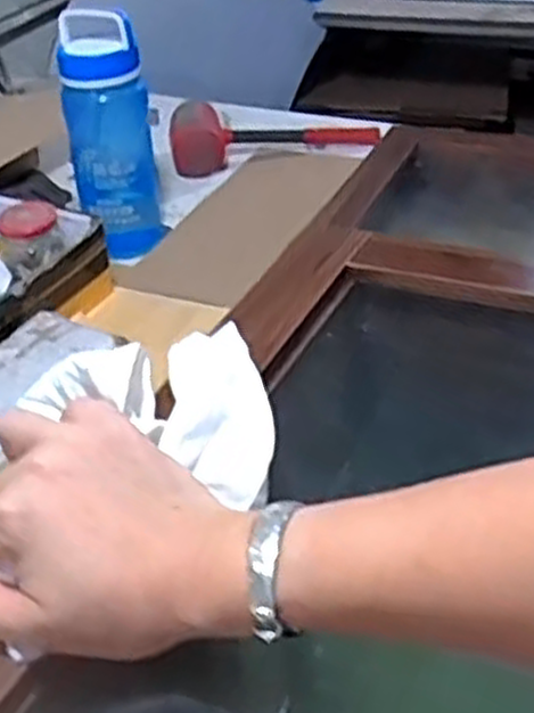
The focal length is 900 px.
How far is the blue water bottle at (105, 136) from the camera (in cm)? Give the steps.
Endpoints: (90, 8), (128, 263)
Physical size ≈ 30.4 cm
Size in the image = √((128 - 90)² + (263 - 8)²) = 258 px
Depth = focal length × physical size / size in the image = 900 × 30.4 / 258 = 106.0 cm
